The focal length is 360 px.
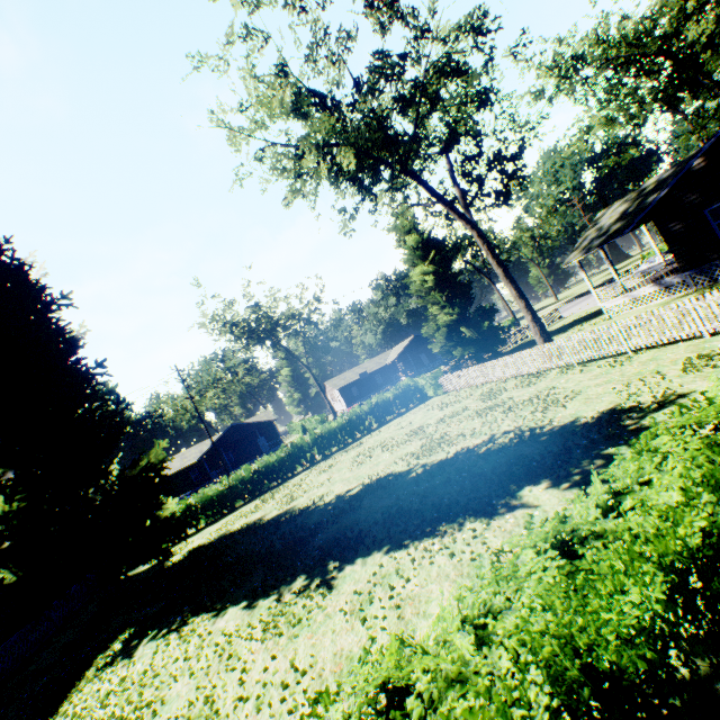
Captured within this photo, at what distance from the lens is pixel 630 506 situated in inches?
142

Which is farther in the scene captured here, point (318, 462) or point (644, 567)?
point (318, 462)

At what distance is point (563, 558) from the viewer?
10.3 ft

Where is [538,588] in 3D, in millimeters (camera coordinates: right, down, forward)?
(1391, 1786, 2809)

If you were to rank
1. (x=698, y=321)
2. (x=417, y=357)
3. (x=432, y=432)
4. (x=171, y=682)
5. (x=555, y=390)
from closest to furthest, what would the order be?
(x=171, y=682) → (x=698, y=321) → (x=555, y=390) → (x=432, y=432) → (x=417, y=357)

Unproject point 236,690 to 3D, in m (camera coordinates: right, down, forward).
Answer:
(-2.16, 5.79, 6.32)

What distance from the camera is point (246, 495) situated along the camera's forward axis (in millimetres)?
27141

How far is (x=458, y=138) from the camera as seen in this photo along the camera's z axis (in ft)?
70.8

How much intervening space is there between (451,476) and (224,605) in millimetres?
7399

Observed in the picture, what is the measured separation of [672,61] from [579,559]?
47600mm

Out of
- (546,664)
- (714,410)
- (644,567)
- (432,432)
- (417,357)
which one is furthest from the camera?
(417,357)

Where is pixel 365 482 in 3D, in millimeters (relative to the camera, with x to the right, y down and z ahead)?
(211, 5089, 15008)

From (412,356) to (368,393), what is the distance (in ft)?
36.8

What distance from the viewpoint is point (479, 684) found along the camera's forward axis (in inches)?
92.8

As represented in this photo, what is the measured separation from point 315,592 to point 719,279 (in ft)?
79.1

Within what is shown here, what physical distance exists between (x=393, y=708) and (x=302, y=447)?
24.7 m

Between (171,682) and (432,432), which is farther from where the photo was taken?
(432,432)

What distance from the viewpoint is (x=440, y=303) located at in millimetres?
32562

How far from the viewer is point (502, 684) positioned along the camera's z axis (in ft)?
7.37

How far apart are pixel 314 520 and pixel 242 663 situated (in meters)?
6.47

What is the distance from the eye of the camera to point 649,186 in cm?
2219

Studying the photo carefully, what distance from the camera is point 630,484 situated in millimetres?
3611

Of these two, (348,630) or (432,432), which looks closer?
(348,630)
